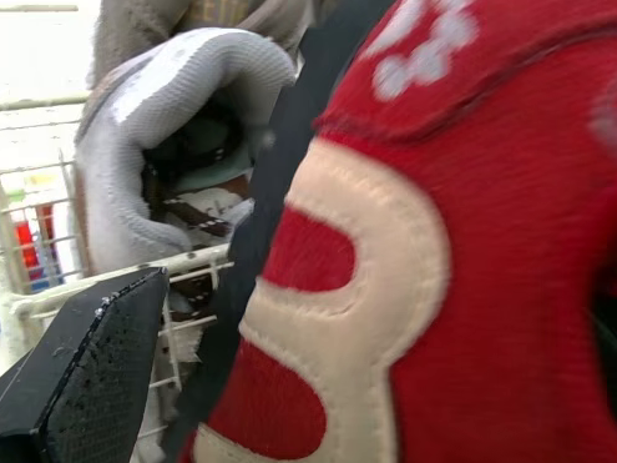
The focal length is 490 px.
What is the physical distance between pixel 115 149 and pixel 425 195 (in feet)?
0.32

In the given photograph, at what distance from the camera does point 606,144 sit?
6.6 centimetres

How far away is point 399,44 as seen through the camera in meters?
0.08

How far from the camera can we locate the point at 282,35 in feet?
0.64

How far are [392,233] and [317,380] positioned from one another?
0.03 meters

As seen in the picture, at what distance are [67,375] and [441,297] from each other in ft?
0.17

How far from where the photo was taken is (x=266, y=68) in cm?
14.7

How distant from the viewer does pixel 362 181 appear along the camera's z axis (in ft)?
0.27

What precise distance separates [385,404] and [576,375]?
26 mm

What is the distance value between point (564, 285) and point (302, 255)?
0.04 meters

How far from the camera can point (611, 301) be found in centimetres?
7.6

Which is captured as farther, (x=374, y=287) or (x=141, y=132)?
(x=141, y=132)

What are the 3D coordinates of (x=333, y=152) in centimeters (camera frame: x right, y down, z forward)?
(0.4, -1.4, 8.8)

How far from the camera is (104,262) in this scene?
0.14m

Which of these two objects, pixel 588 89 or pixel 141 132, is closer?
pixel 588 89

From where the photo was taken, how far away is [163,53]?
142 mm

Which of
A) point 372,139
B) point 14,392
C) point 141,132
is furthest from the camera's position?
point 141,132

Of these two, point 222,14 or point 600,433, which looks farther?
point 222,14

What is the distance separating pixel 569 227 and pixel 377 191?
0.03m

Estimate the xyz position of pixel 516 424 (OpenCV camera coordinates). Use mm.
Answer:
(28, 26, 66)

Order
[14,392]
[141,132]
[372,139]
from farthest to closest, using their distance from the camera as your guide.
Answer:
[141,132], [372,139], [14,392]

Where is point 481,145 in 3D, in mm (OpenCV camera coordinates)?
(25, -13, 73)

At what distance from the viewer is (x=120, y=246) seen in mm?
137
